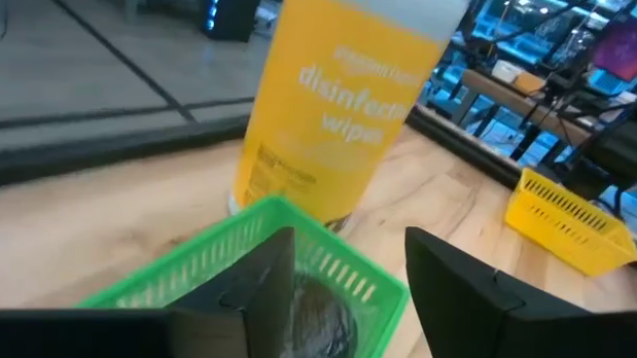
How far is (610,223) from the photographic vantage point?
467 mm

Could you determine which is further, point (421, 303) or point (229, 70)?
point (229, 70)

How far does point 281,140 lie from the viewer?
0.726 ft

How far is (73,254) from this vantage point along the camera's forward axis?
0.678 feet

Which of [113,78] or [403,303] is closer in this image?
[403,303]

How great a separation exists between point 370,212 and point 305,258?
0.150m

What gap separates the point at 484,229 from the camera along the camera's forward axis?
0.425 meters

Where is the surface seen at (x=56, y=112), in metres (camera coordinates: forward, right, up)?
(1.617, -1.265, 0.319)

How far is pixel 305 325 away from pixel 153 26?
3.548 metres

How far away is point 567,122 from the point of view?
5.220ft

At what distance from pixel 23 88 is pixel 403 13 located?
2167 millimetres

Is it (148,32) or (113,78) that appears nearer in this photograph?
(113,78)

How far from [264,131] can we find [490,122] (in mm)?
3023

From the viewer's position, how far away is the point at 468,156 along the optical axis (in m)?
0.608

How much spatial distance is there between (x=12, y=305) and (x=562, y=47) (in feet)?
11.966

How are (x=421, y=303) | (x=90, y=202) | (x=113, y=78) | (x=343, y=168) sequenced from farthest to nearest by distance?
(x=113, y=78) → (x=90, y=202) → (x=343, y=168) → (x=421, y=303)

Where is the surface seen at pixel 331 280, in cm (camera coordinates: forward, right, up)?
(22.4, 0.9, -6.9)

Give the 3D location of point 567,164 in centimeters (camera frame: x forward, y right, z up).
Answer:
(54.1, 41.3, 2.5)

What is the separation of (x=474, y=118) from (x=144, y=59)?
2526mm

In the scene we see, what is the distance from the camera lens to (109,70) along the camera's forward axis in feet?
6.983

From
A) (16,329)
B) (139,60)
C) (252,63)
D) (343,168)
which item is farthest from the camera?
(252,63)

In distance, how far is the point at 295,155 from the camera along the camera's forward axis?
0.724ft

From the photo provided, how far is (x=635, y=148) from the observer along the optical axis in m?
0.457
